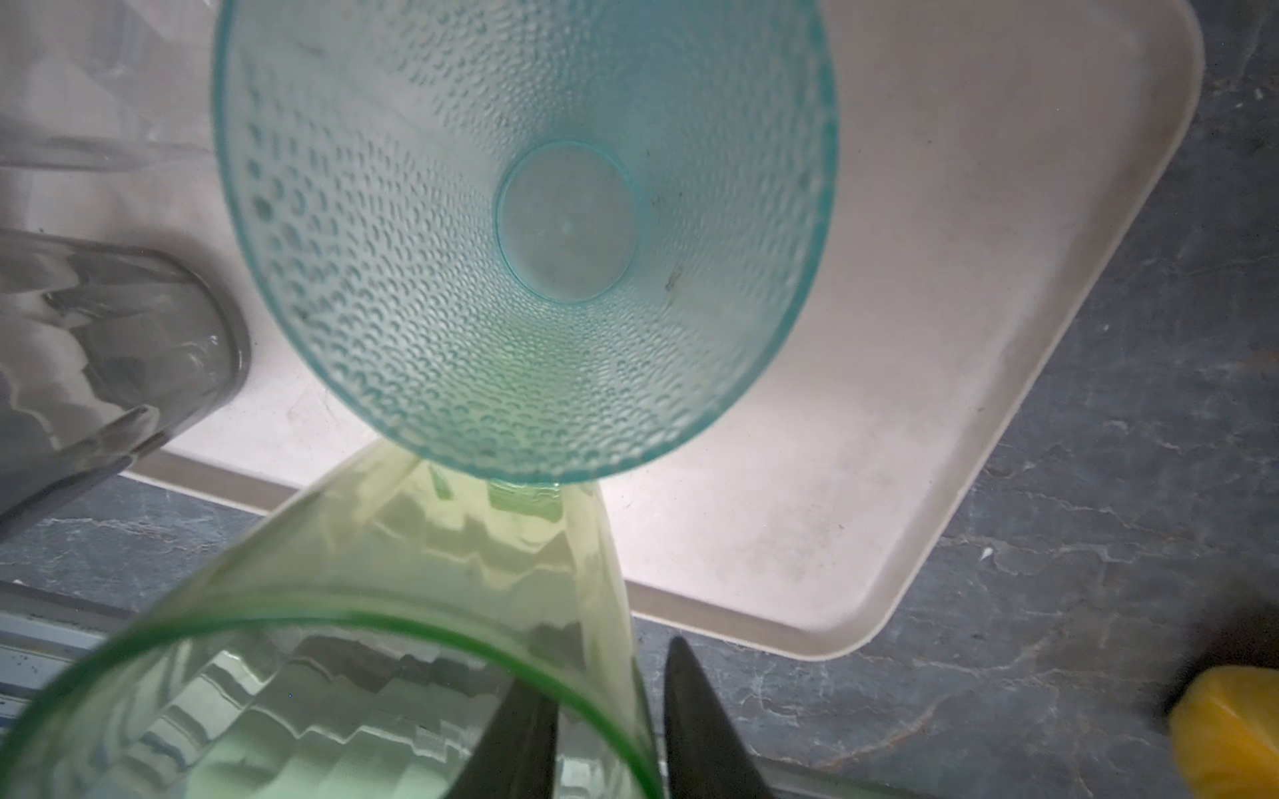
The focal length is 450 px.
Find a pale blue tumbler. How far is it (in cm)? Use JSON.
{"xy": [530, 190], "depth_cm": 16.3}
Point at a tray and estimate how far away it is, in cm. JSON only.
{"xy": [1014, 109], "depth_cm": 16.4}
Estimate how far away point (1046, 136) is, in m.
0.167
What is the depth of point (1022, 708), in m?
0.262
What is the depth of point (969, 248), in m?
0.178
